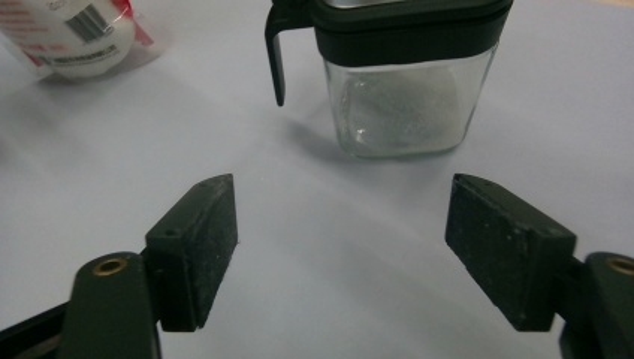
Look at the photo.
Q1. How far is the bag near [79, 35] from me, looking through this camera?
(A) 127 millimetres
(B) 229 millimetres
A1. (B)

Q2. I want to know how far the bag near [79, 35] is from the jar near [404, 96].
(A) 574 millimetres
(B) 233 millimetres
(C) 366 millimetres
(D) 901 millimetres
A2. (B)

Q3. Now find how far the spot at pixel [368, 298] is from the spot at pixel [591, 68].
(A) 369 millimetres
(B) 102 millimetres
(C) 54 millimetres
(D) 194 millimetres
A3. (D)

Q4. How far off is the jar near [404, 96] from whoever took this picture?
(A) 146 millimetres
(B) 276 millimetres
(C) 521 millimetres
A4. (A)

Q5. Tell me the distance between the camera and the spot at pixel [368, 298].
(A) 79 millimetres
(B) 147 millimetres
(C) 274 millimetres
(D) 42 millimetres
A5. (B)

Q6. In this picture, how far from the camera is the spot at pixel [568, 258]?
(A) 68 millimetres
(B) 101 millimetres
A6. (A)

